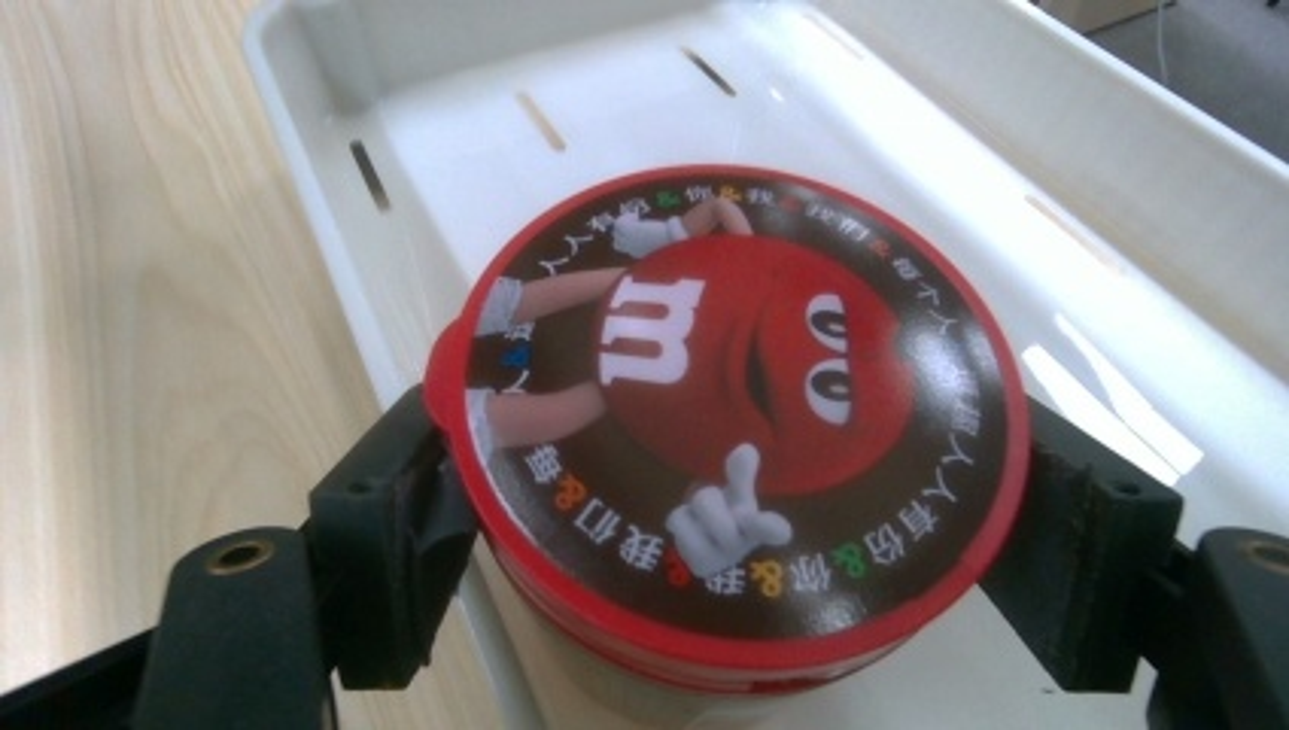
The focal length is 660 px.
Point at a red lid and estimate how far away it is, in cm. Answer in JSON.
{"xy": [728, 399], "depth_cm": 7.5}
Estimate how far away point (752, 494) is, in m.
0.070
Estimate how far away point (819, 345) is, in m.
0.079
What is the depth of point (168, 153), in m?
0.261
